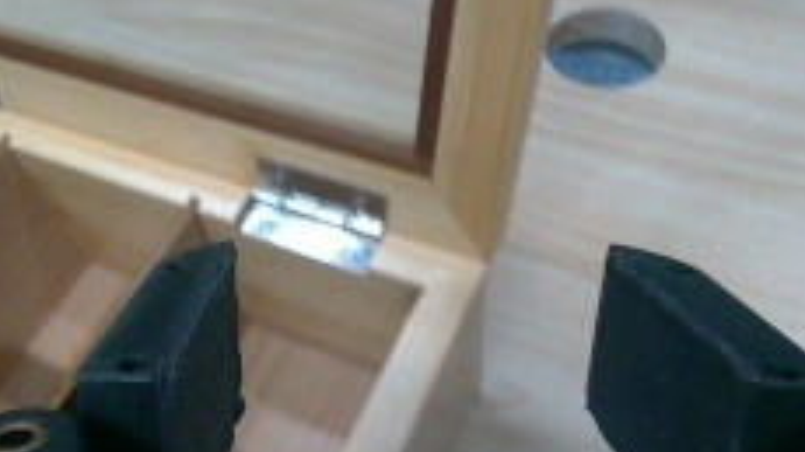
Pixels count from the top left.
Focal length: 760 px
A gripper closing on the hinge at (313, 215) needs an opening of about 0.021 m.
The picture puts the wooden box at a depth of 0.217 m.
